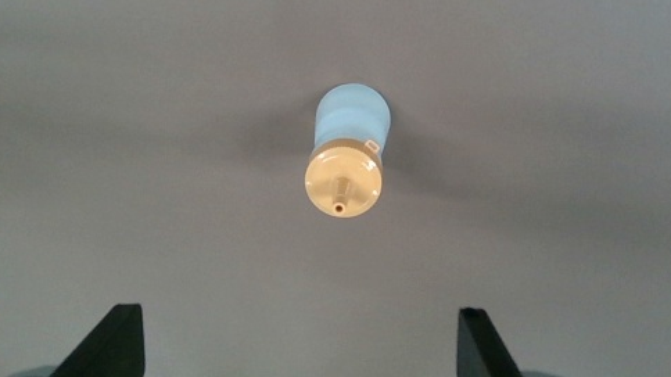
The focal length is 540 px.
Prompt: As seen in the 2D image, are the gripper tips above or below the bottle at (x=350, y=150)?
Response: below

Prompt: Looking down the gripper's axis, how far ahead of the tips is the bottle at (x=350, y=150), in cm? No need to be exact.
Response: 20 centimeters

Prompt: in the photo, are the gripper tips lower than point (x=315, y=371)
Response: no

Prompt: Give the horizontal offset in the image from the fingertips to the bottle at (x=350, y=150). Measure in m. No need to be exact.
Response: right: 0.02 meters

